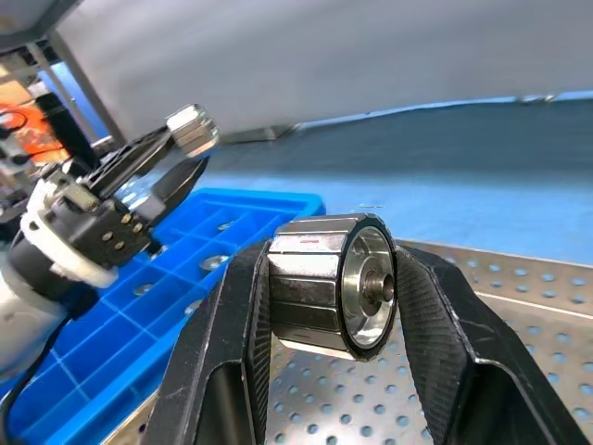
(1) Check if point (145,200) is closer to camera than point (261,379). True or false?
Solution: False.
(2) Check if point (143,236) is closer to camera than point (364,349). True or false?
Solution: False.
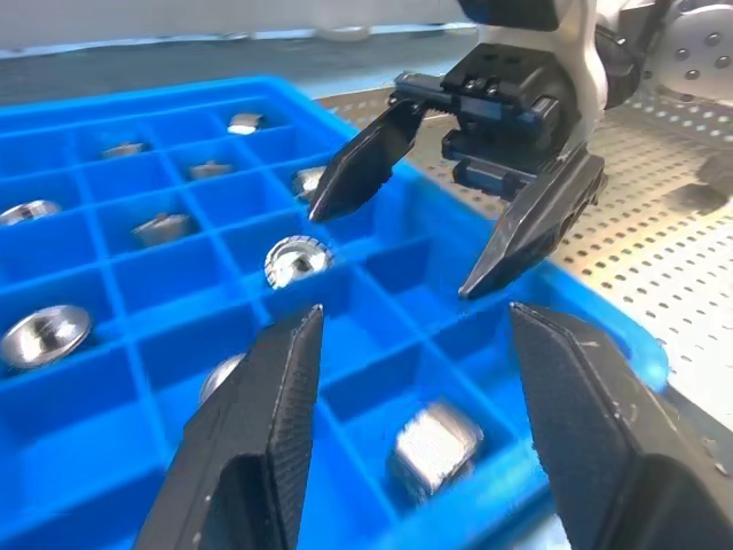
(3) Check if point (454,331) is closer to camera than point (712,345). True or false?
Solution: True.
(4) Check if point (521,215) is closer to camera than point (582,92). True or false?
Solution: True.
